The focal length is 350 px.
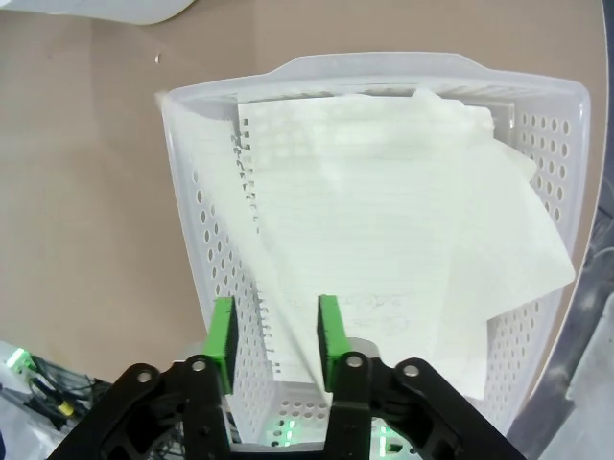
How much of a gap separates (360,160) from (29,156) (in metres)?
0.324

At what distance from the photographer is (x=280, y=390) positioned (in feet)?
1.026

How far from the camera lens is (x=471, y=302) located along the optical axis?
8.88 inches

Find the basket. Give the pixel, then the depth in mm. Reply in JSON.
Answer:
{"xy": [197, 220], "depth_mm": 183}

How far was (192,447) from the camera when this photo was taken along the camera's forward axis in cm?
6.7

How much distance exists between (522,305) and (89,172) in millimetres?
353

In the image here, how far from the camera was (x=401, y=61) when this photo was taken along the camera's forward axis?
0.133 meters

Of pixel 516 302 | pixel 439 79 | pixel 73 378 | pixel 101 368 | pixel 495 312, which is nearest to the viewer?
pixel 439 79

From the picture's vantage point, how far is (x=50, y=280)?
32.9 centimetres

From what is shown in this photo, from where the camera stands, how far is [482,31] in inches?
6.93

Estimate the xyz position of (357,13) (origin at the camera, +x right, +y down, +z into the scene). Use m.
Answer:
(0.032, -0.141, 0.187)

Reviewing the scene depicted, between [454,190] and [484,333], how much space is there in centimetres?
12.8

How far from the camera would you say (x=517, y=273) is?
0.178 meters

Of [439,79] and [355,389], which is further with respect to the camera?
[439,79]

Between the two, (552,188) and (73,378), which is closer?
(552,188)

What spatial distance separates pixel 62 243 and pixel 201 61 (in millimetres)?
240

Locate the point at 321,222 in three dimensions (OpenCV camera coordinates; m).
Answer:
(0.010, -0.010, 0.230)

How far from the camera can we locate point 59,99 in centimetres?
24.0
